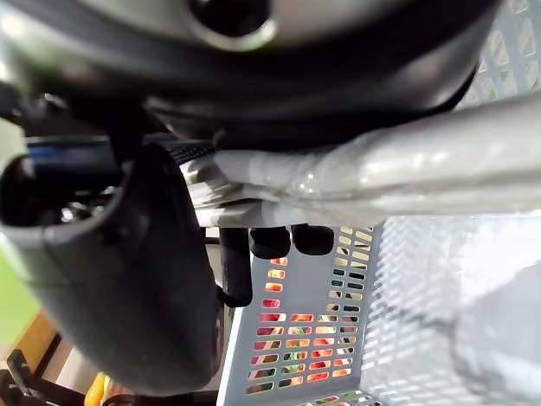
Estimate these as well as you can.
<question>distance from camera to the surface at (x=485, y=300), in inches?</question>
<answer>Close to 9 inches.</answer>
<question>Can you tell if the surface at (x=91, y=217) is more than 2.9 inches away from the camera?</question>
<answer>no</answer>
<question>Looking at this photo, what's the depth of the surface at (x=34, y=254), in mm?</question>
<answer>Its depth is about 43 millimetres.</answer>
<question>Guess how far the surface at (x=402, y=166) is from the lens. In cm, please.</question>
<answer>5 centimetres.</answer>
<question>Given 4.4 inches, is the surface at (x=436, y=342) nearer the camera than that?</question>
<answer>no</answer>
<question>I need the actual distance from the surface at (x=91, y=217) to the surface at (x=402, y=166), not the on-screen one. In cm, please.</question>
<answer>About 6 centimetres.</answer>
